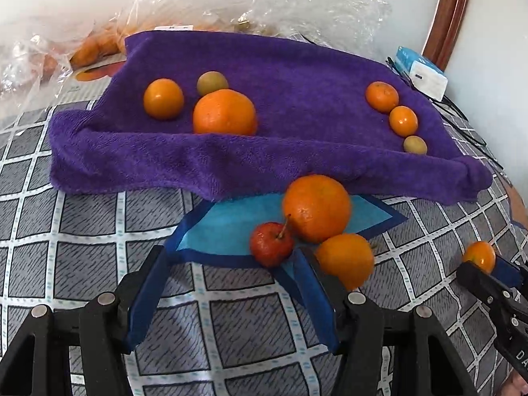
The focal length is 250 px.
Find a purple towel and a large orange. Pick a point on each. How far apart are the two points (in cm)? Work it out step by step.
Purple towel: pixel (316, 122), depth ≈ 20.6 cm
Large orange: pixel (224, 111), depth ≈ 14.1 cm
Offset in the image plane ≈ 8.2 cm
Depth offset = 20.6 - 14.1 = 6.5 cm
Distance = sqrt(offset in the image plane^2 + depth offset^2) = sqrt(8.2^2 + 6.5^2) = 10.5 cm
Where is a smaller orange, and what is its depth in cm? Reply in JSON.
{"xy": [161, 97], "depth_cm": 16.7}
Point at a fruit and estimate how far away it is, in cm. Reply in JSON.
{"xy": [316, 204], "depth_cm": 12.2}
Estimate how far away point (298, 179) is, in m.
0.14
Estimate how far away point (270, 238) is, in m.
0.12
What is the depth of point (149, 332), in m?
0.10
